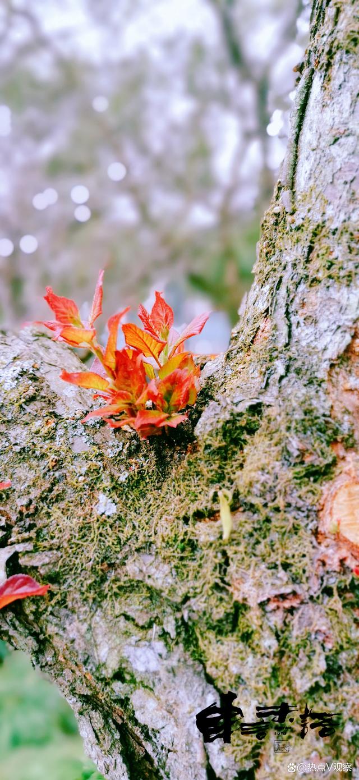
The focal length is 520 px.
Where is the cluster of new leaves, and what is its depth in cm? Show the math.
Pixel: (134, 367)
Opposite edges: (47, 289), (187, 413)
Span in the image = √((187 − 47)² + (413 − 289)²) = 187 px
Physical span ≈ 8.2 cm
Distance = focal length × physical span / span in the image = 520 × 8.2 / 187 = 22.8 cm
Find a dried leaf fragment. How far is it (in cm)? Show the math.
Pixel: (225, 515)
Opposite edges: (222, 491), (227, 540)
Span in the image = √((227 − 222)² + (540 − 491)²) = 49 px
Physical span ≈ 1.9 cm
Distance = focal length × physical span / span in the image = 520 × 1.9 / 49 = 20.2 cm
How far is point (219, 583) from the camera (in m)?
0.198
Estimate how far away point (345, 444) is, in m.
0.202
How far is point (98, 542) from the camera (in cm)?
21.5
